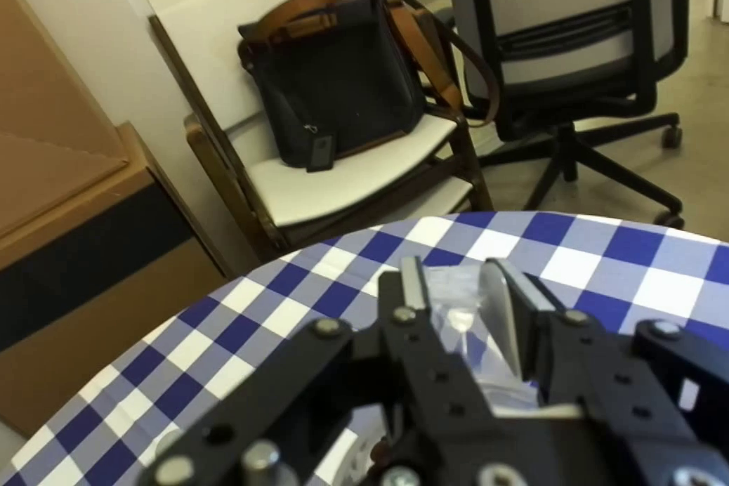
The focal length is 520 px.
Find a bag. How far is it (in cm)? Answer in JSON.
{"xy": [332, 49], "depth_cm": 118.9}
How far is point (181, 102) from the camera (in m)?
1.361
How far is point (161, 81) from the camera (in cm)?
132.4
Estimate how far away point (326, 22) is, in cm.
114.6
